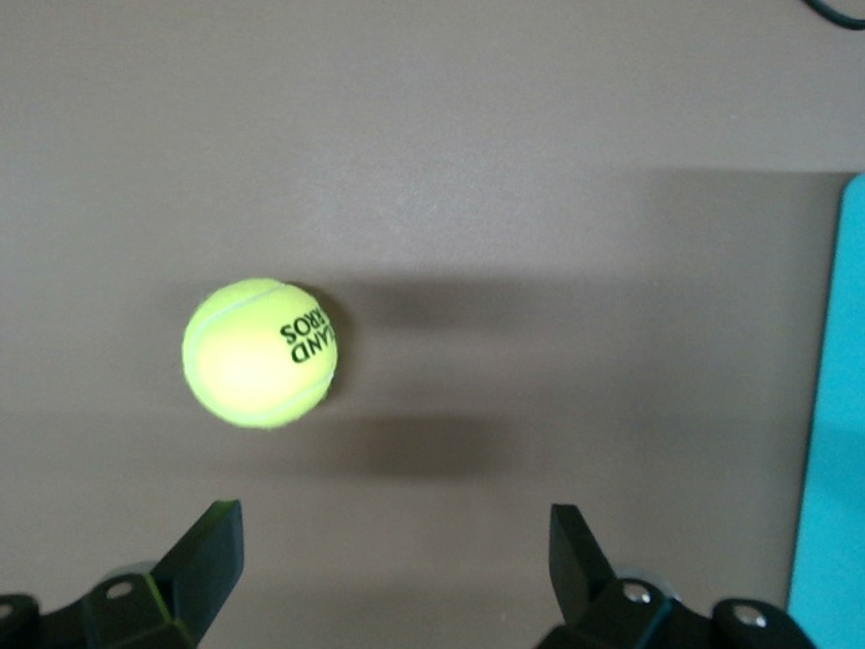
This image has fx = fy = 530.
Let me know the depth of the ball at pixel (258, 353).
20.1 cm.
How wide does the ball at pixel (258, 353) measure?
6.2 cm.
